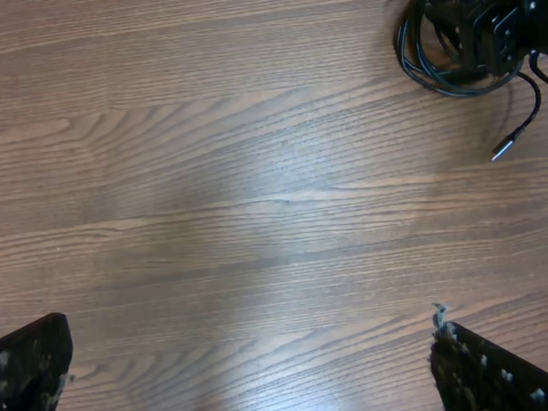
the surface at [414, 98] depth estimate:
45 cm.
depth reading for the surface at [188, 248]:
42 cm.
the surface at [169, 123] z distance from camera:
42 cm.
